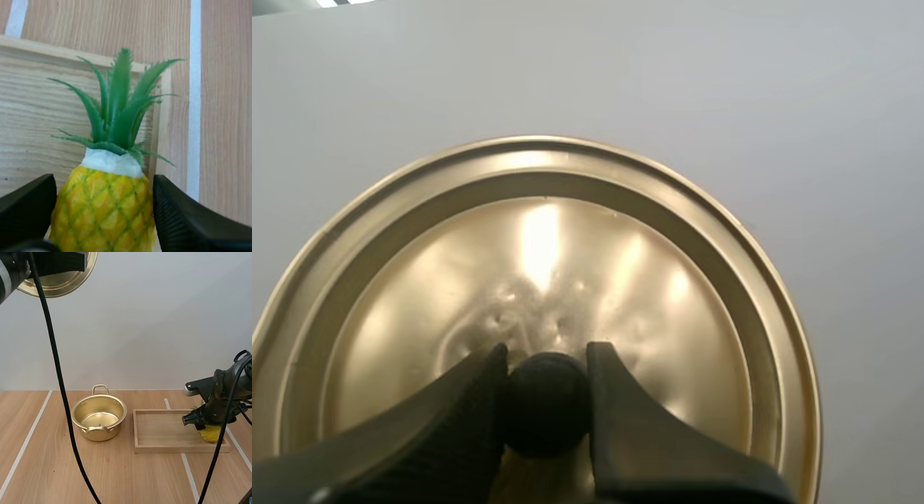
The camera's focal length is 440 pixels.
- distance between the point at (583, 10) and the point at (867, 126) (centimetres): 28.6
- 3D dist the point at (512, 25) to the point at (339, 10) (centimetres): 15.4
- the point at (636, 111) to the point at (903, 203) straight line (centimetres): 27.3
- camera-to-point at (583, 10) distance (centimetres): 39.4
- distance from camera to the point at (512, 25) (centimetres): 39.3
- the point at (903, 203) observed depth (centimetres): 41.2
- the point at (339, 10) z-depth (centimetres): 38.8
